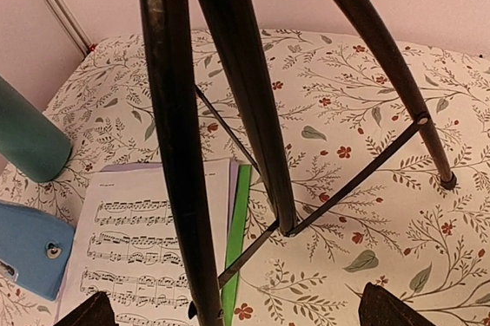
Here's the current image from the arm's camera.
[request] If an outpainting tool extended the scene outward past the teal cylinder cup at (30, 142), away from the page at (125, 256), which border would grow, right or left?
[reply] left
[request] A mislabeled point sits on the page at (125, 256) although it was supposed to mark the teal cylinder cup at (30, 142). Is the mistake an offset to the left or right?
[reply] right
